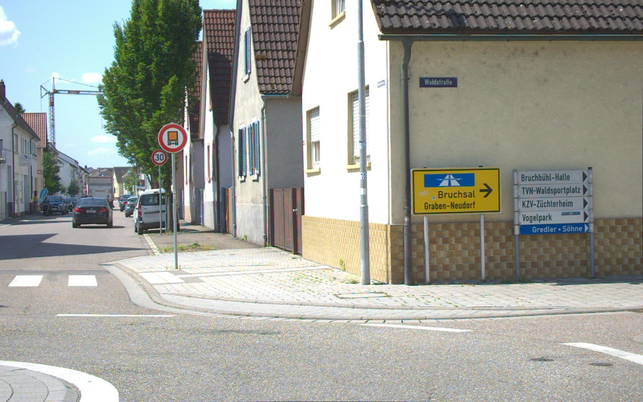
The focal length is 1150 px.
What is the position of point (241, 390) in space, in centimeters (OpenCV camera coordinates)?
(-57, 140, 837)

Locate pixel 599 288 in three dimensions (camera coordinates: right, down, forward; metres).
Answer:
(4.07, 1.32, 16.67)

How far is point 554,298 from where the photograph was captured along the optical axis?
15539 millimetres

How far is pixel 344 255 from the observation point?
21.5 meters

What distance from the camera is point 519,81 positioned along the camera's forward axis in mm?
17665

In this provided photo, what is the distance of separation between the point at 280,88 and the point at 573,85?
13.9 metres

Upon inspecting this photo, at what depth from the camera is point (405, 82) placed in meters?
17.4

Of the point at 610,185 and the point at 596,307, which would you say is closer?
the point at 596,307

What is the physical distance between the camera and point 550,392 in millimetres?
8310

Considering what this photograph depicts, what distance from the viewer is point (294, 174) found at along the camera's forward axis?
31.0m

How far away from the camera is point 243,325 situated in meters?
13.2

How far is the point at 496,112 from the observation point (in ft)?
57.8

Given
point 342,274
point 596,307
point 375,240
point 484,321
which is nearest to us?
point 484,321

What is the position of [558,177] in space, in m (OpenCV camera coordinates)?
(3.68, -0.30, 17.70)

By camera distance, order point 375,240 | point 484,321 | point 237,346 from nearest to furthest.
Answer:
point 237,346, point 484,321, point 375,240

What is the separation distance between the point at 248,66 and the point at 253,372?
1122 inches

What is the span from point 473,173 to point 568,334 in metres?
5.87

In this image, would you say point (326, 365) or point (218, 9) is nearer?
point (326, 365)

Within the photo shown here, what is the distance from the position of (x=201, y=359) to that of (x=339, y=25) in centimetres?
1265

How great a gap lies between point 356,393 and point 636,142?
36.6 ft

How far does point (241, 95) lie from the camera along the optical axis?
37976 mm

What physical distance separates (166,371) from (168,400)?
142 cm

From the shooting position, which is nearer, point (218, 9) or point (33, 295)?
point (33, 295)
